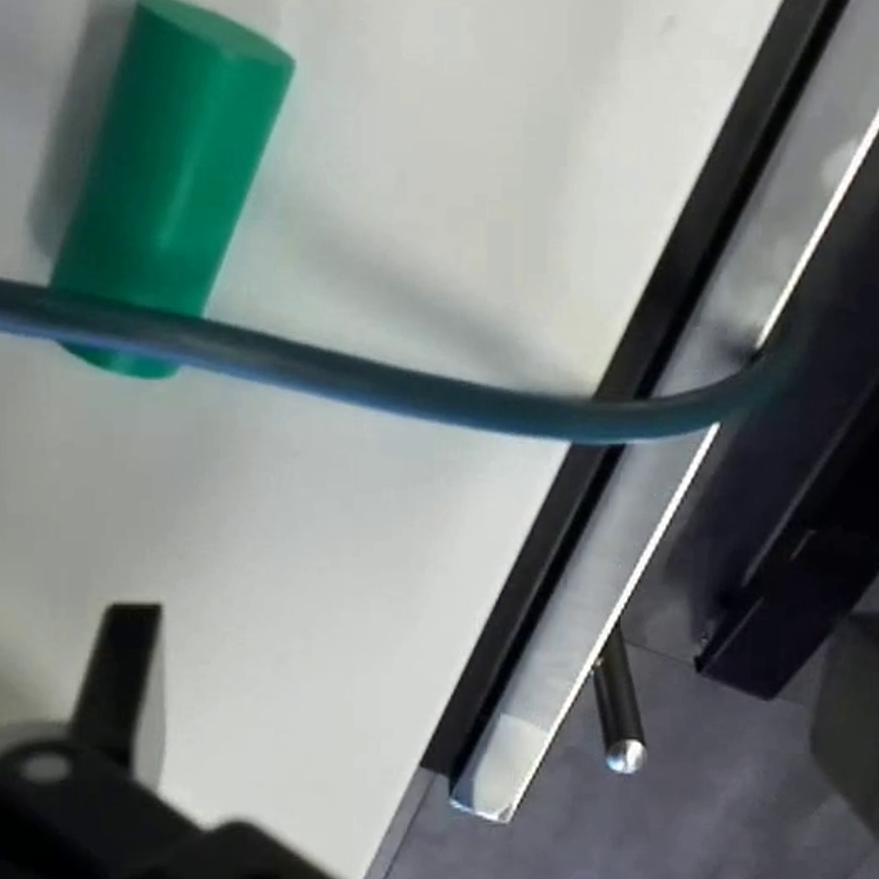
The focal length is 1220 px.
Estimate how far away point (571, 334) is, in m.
0.239
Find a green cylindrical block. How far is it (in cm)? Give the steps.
Position in the image: (205, 74)
Edges: (97, 138), (249, 184)
Size in the image = √((249 − 97)² + (184 − 138)²) = 159 px
Actual size ≈ 2.8 cm
Depth = focal length × actual size / size in the image = 1220 × 2.8 / 159 = 21.5 cm
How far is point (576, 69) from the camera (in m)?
0.218
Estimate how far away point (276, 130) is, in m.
0.229
